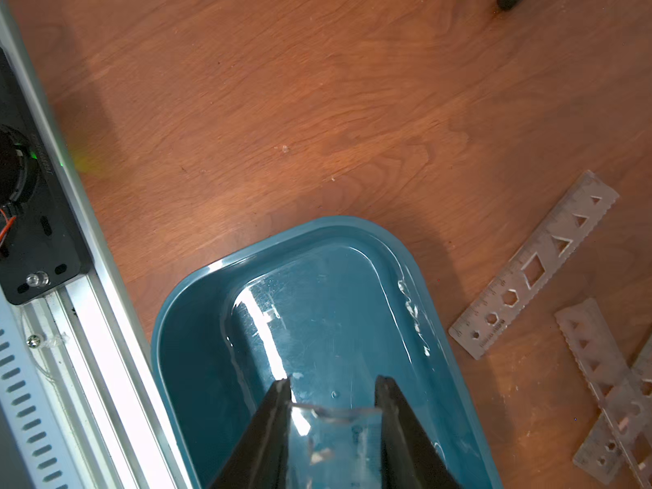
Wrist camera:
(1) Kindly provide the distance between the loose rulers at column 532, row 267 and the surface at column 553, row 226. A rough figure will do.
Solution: 3 cm.
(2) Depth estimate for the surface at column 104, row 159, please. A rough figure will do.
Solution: 23 cm.
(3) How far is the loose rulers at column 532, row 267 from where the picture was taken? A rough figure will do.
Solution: 21 cm.
